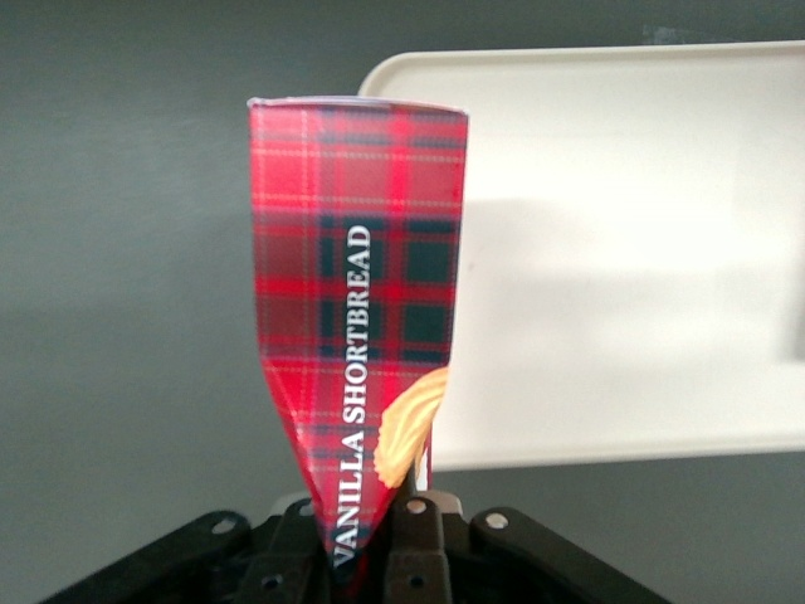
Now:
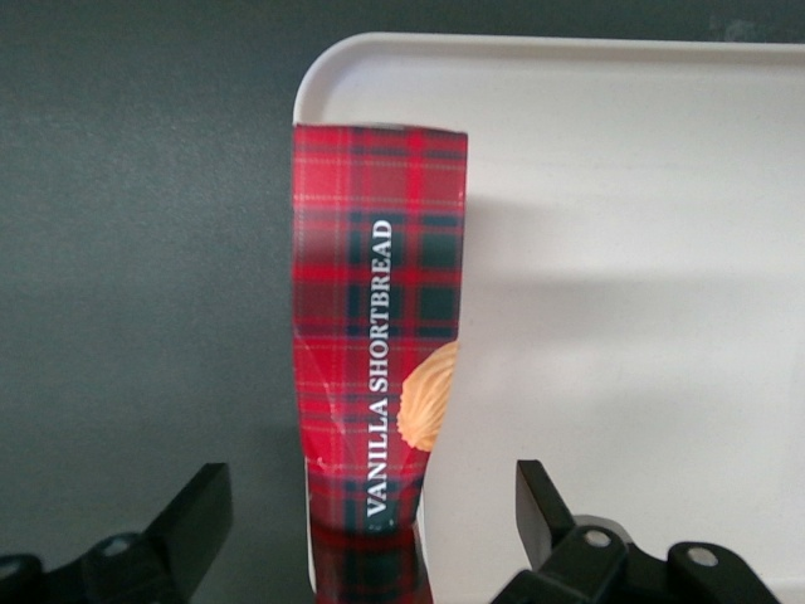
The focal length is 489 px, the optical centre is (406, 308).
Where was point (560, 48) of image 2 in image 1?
[537, 55]
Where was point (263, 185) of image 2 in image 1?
hidden
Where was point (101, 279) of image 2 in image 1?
[234, 228]
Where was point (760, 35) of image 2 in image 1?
[680, 38]
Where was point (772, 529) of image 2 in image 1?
[706, 395]
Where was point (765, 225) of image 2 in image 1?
[691, 173]
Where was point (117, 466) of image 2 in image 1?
[246, 355]
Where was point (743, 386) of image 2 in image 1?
[681, 291]
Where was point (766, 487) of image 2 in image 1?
[700, 364]
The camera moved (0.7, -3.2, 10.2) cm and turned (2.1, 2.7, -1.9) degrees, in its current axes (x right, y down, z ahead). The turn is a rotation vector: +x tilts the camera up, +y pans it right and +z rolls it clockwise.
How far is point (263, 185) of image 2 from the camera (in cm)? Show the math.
Same point in image 1: hidden, so can't triangulate
Depth ≈ 20.6 cm
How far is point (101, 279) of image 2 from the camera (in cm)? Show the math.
Same point in image 1: (234, 228)
Lens distortion: small
Corrected for the turn = (234, 228) rotated by (-2.1, -2.7, 1.9) degrees = (211, 239)
Disparity in x = 211 - 101 = 110 px
Pixels from centre = 211 - 406 = -195 px
Depth = (focal length * move right - pixels from centre * move ahead) / disparity = (489 * 0.7 - (-195) * 10.2) / 110 = (342.3 - (-1989)) / 110 = 2331.3 / 110 = 21.2 cm
